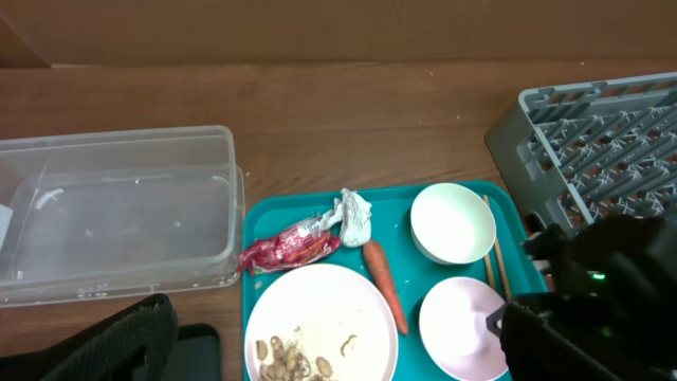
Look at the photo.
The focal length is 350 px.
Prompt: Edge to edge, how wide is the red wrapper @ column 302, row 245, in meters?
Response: 0.051 m

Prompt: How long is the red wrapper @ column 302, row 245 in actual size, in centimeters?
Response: 13.0 cm

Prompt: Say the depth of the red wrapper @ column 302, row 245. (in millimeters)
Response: 472 mm

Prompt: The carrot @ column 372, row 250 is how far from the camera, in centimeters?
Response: 47.0 cm

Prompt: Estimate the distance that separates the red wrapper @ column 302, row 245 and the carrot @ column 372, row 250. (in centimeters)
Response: 9.7 cm

